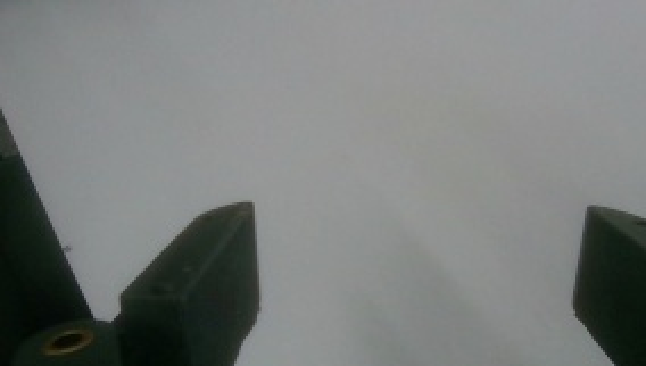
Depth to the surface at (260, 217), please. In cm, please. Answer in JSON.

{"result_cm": 21.4}

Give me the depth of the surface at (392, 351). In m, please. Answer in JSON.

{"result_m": 0.175}

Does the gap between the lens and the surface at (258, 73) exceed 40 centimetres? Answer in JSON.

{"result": false}

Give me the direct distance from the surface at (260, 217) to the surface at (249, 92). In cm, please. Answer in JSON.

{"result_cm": 7.4}

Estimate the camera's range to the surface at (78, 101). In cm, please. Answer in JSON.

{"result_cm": 26.9}

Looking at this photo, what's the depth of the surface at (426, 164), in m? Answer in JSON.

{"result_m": 0.216}

